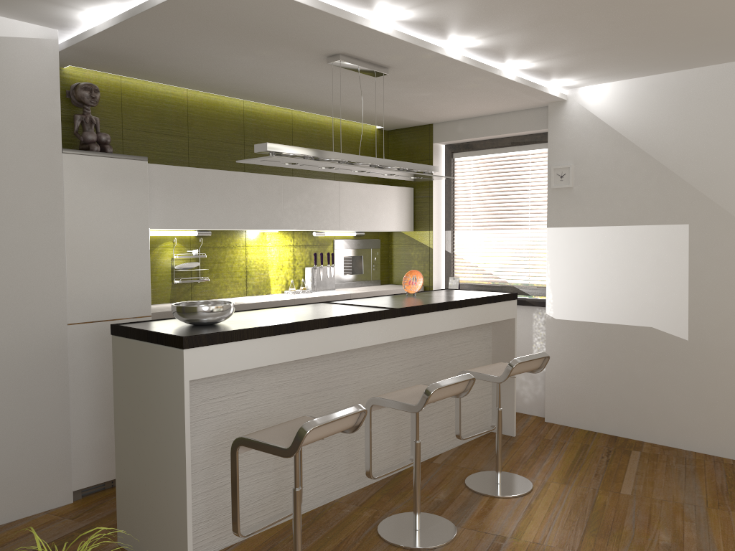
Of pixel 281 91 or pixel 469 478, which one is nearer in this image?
pixel 469 478

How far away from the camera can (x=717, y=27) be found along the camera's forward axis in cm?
364

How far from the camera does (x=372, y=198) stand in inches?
231

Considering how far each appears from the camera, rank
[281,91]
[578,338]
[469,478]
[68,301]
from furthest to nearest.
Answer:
1. [578,338]
2. [281,91]
3. [469,478]
4. [68,301]

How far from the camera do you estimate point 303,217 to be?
17.2 ft

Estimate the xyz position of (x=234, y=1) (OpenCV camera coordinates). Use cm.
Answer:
(-62, -128, 297)

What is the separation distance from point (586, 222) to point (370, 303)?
6.70ft

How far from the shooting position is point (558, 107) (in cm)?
519

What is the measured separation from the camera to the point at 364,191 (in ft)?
19.0

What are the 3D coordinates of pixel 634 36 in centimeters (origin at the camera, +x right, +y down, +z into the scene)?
(159, -142, 380)

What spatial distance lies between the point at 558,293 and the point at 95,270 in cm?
353

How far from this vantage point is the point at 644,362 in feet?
15.8

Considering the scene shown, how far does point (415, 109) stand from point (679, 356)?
9.41 feet

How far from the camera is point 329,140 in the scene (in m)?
5.90

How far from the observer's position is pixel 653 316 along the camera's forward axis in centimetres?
477

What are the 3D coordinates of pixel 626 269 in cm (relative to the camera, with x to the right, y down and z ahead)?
(199, -5, 489)

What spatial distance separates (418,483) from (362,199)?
9.92ft

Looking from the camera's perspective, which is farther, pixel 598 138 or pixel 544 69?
pixel 598 138

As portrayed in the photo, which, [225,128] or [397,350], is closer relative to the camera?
[397,350]

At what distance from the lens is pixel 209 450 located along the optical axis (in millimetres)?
3128

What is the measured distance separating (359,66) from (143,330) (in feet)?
6.85

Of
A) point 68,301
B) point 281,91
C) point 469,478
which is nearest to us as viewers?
point 68,301

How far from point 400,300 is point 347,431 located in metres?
1.74
